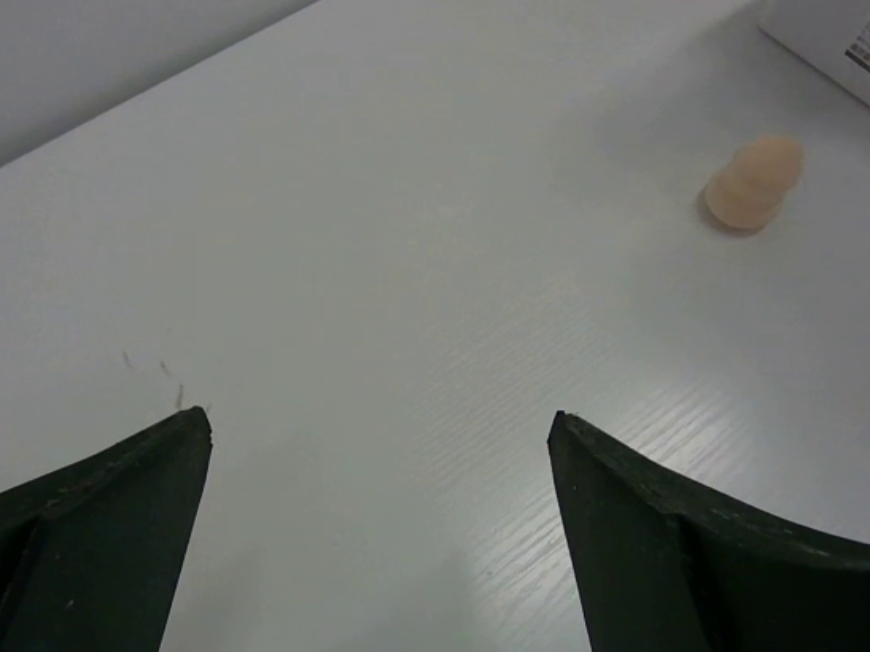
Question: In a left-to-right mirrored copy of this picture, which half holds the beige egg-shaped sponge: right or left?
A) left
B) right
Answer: A

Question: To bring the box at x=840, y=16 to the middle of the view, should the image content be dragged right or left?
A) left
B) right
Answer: A

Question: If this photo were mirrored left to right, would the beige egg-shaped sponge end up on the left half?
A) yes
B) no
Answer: A

